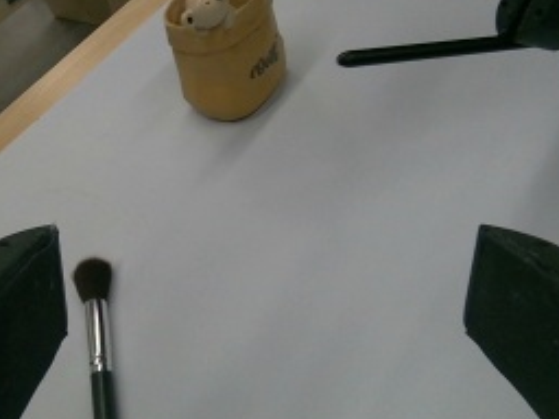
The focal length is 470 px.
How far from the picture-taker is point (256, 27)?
0.319 m

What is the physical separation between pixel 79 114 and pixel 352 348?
1.033 feet

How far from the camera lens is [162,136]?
365 mm

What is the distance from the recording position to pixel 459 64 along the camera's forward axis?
1.131 feet

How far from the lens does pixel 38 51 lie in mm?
1782

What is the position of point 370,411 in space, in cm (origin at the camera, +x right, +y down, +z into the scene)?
(4.0, 9.1, 21.7)

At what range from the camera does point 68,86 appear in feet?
1.559

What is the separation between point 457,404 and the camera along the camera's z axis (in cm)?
21.3

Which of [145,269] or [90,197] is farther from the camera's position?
[90,197]

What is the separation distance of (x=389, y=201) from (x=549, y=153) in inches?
3.52

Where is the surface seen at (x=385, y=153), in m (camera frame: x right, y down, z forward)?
(0.065, -0.035, 0.309)

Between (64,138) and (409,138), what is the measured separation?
0.279m

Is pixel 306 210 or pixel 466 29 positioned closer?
pixel 306 210

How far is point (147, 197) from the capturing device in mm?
327

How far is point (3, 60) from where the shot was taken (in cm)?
180.9

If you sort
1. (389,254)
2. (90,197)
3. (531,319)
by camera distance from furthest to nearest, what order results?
1. (90,197)
2. (389,254)
3. (531,319)

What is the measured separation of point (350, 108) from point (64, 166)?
0.229m
